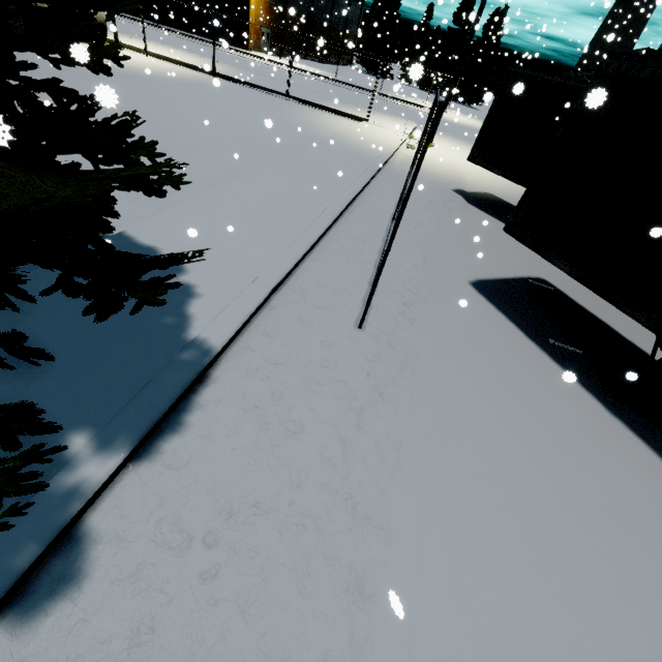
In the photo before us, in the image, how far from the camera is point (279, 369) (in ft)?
14.1

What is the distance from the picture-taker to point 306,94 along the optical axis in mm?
23000

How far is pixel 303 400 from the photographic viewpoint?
4.04 metres

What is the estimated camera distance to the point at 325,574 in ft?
9.13

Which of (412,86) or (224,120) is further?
(412,86)

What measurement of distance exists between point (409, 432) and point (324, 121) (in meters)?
18.6

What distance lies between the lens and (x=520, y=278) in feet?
27.7

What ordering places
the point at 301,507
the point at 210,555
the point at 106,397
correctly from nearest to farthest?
1. the point at 210,555
2. the point at 301,507
3. the point at 106,397

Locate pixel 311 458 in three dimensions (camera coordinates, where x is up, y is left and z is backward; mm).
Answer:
(-1354, 203, -3508)

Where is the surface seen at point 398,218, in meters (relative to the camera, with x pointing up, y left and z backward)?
(1.39, -0.84, -4.11)

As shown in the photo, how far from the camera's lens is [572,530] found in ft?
12.1

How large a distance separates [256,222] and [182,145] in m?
5.45

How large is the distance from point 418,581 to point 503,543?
107 centimetres

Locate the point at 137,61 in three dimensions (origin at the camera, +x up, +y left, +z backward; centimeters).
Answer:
(1557, 1121, -1912)

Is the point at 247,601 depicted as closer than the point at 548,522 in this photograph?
Yes

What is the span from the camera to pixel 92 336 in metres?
3.89

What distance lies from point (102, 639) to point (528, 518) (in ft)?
13.1

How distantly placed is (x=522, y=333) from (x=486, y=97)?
4121 mm

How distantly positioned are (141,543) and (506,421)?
451cm

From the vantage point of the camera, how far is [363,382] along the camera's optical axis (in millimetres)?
4480

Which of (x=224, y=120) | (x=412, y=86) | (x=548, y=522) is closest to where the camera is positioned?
(x=548, y=522)

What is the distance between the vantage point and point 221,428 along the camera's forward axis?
139 inches
